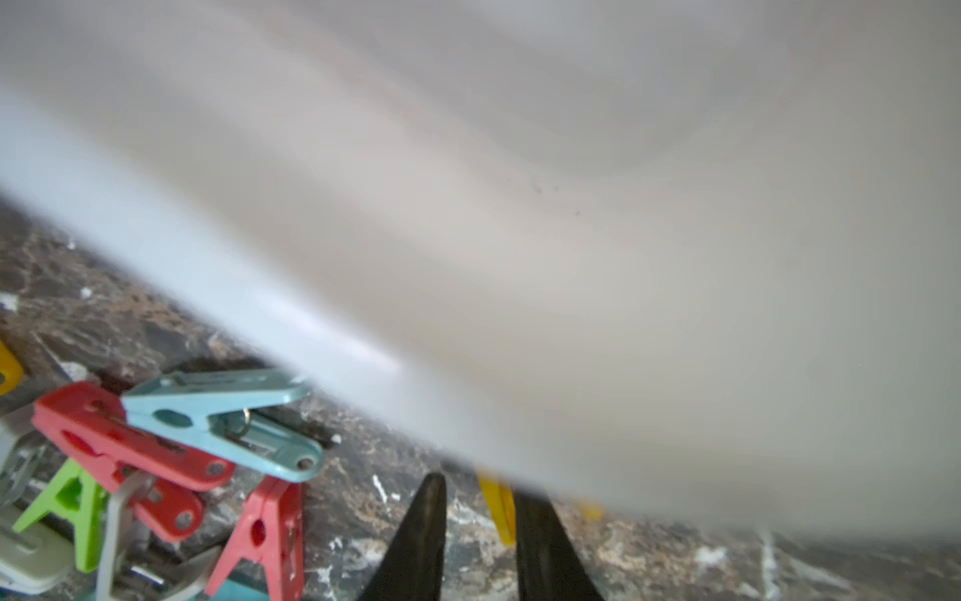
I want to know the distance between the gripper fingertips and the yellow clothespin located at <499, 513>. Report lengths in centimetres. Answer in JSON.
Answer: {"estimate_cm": 0.7}
